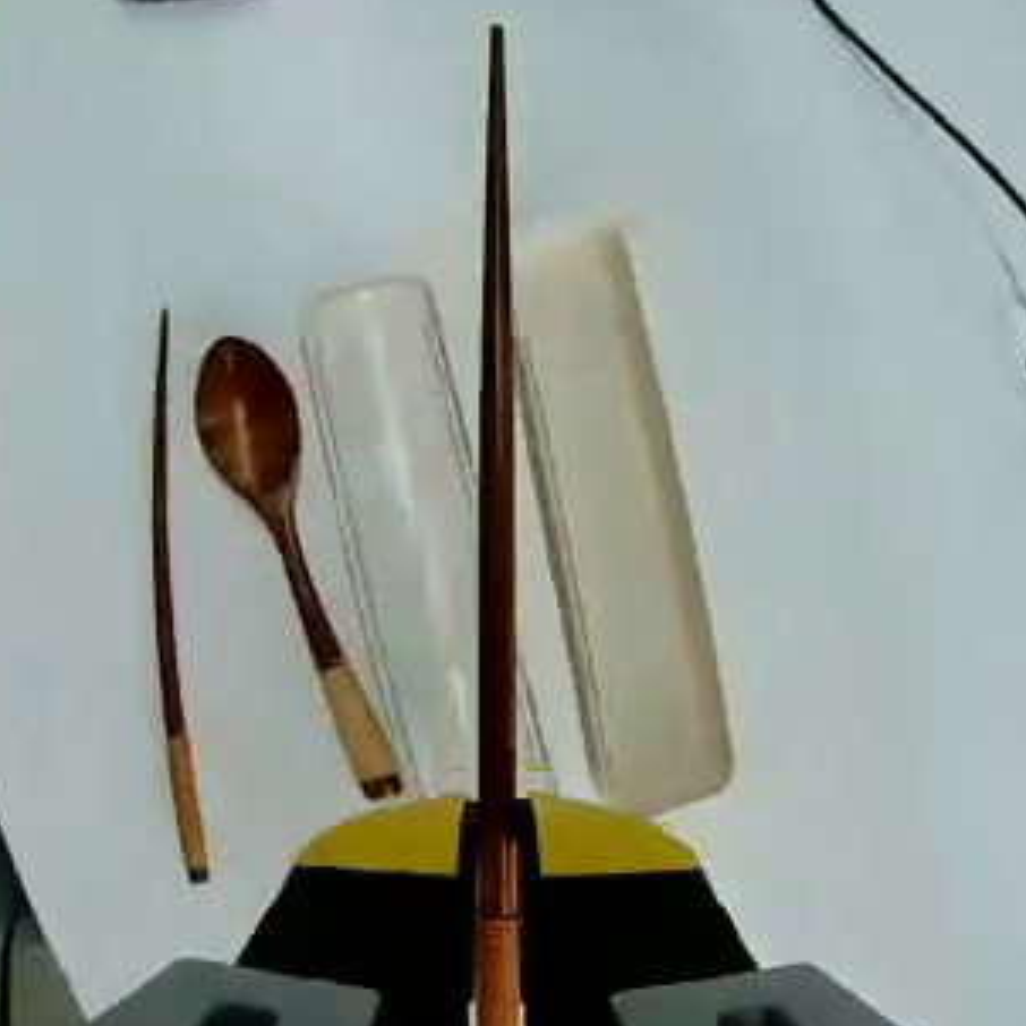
**Turned a quarter turn clockwise, would the wooden spoon at [283, 535] sit above the beige case lid at [616, 518] in the picture?**
yes

**If you stuck a marker halfway between the beige case lid at [616, 518] and the wooden spoon at [283, 535], which side of the marker would the beige case lid at [616, 518] be on, right or left?**
right

